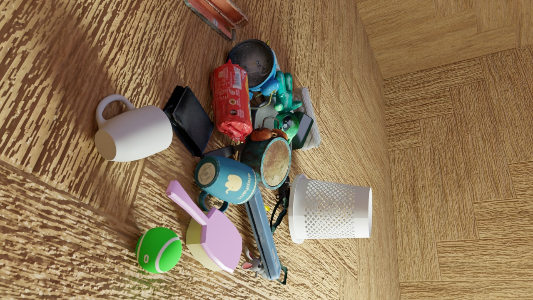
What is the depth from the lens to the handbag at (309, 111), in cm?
120.9
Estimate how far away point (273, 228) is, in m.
0.943
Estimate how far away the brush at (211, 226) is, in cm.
67.2
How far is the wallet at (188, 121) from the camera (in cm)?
71.3
